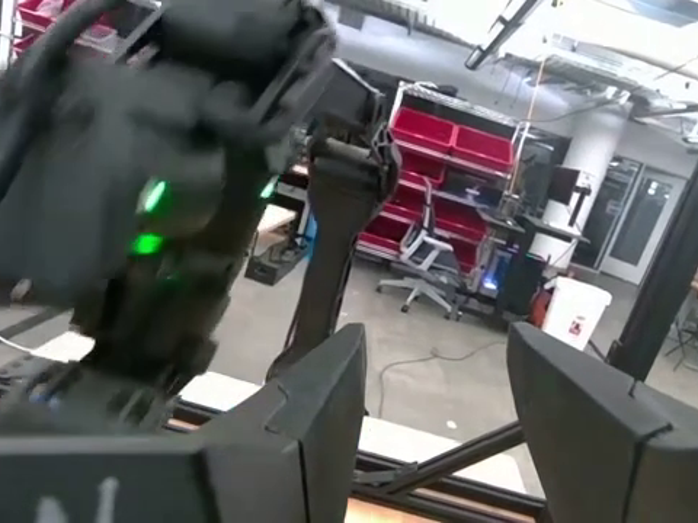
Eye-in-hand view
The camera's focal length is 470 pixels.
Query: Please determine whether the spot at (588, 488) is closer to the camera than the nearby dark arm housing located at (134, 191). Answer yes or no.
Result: yes
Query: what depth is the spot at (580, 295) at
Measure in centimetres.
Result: 355.8 cm
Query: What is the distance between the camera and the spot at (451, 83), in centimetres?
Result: 471.0 cm
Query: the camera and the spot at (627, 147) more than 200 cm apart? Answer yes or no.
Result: yes
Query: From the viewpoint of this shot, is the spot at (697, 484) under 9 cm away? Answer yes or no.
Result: yes
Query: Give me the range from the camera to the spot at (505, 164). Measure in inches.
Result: 166.6 in
